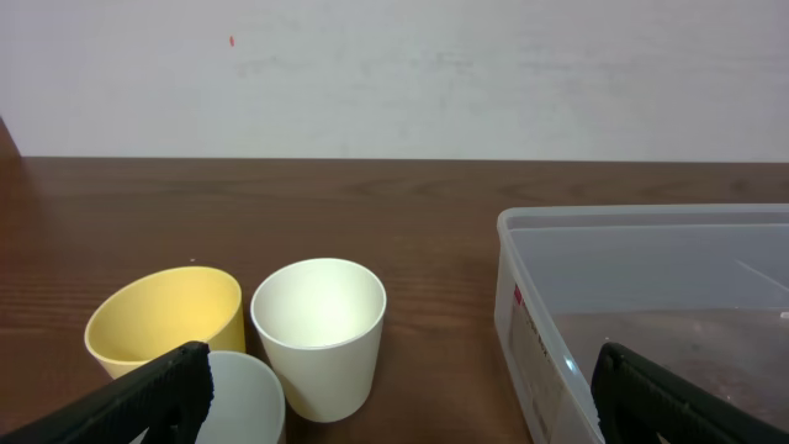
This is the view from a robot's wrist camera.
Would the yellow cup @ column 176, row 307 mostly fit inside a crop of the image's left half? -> yes
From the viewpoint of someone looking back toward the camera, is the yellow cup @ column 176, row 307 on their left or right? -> right
